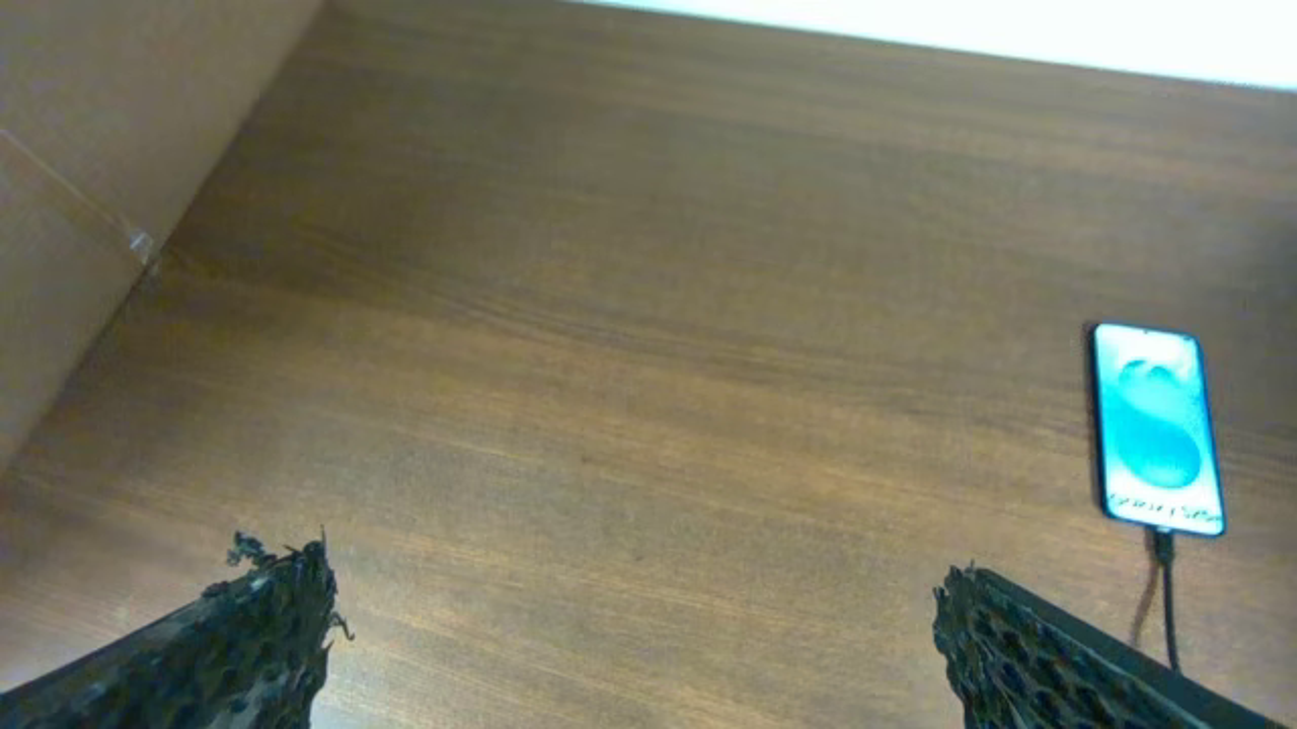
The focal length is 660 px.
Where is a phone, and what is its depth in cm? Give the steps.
Position in the image: (1160, 474)
Edges: (1097, 436), (1210, 423)
Span in pixels = sqrt((1210 - 1097)^2 + (436 - 423)^2) = 114 px
Real span ≈ 8.3 cm
Distance from the camera = focal length * real span / span in pixels = 660 * 8.3 / 114 = 48.1 cm
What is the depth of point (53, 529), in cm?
47.5
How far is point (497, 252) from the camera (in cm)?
57.4
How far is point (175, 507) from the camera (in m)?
0.48
